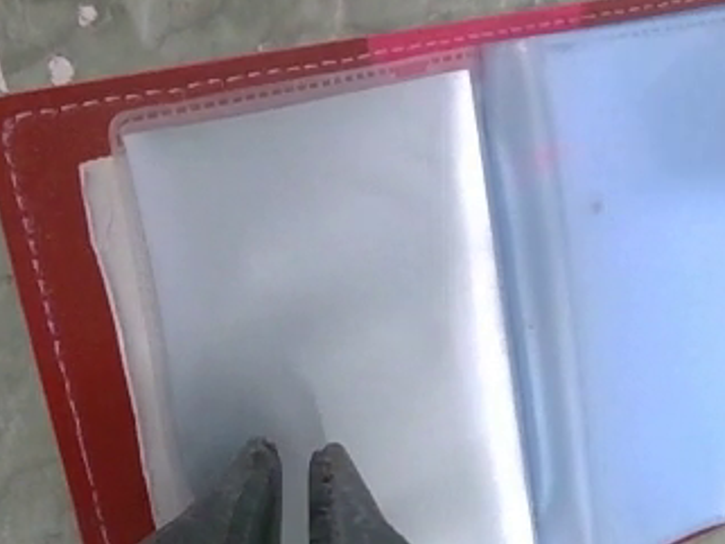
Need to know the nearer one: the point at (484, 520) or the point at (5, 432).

The point at (5, 432).

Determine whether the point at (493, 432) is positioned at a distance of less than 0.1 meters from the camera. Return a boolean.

False

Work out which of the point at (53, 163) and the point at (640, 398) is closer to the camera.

The point at (53, 163).

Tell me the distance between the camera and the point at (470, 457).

~0.17 meters.

